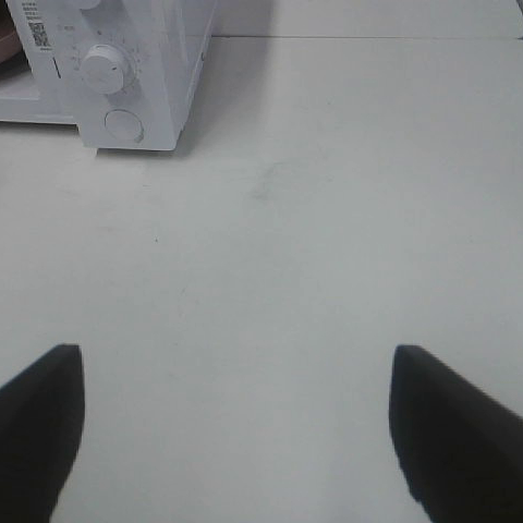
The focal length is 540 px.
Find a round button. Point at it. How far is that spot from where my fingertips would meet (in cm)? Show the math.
Where the fingertips would meet: at (239, 381), depth ≈ 12.0 cm
Round button: at (123, 124), depth ≈ 50.7 cm
Forward = object depth − fingertip depth = 50.7 − 12.0 = 38.7 cm
Right of the fingertips ≈ -10.7 cm
Down from the fingertips ≈ -13.9 cm
Distance = √(forward² + right² + down²) = √(38.7² + (-10.7)² + (-13.9)²) = 42.5 cm
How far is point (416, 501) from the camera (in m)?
0.321
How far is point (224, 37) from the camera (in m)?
0.700
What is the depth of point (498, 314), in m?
0.406
